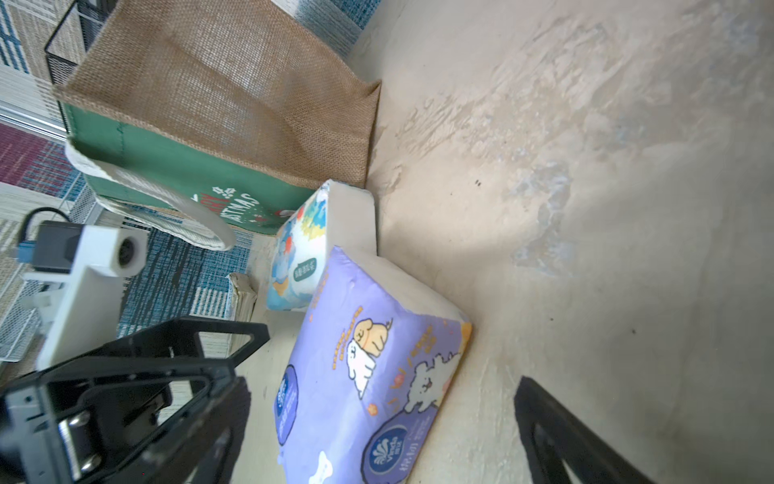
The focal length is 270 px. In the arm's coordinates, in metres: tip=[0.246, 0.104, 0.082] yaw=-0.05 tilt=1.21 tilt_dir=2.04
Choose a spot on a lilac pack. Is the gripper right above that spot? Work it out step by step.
Lilac pack: at (383, 336)
Where the gripper would land: (503, 396)
Error right in the image ≈ -0.025 m
Error up in the image ≈ 0.024 m
Image right, in the arm's axes = (cos(yaw), sin(yaw)) = (cos(-0.05), sin(-0.05)) = (0.999, -0.050)
Image up, in the arm's axes = (-sin(yaw), cos(yaw)) = (0.050, 0.999)
Move = error right × image right + error up × image up = -0.025 × (0.999, -0.050) + 0.024 × (0.050, 0.999) = (-0.024, 0.025) m
Goal = tip + move = (0.246, 0.104) + (-0.024, 0.025) = (0.222, 0.129) m
Distance to move = √((-0.024)² + 0.025²) = 0.035 m
Lined up (within 0.02 m)? 0.035 ≥ 0.02, so no
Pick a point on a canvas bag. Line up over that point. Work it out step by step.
Canvas bag: at (208, 98)
Where the gripper would land: (503, 396)
Error right in the image ≈ -0.133 m
Error up in the image ≈ 0.215 m
Image right, in the arm's axes = (cos(yaw), sin(yaw)) = (cos(-0.05), sin(-0.05)) = (0.999, -0.050)
Image up, in the arm's axes = (-sin(yaw), cos(yaw)) = (0.050, 0.999)
Move = error right × image right + error up × image up = -0.133 × (0.999, -0.050) + 0.215 × (0.050, 0.999) = (-0.122, 0.221) m
Goal = tip + move = (0.246, 0.104) + (-0.122, 0.221) = (0.124, 0.325) m
Distance to move = √((-0.122)² + 0.221²) = 0.252 m
Lined up before moving (within 0.02 m)? 0.252 ≥ 0.02, so no
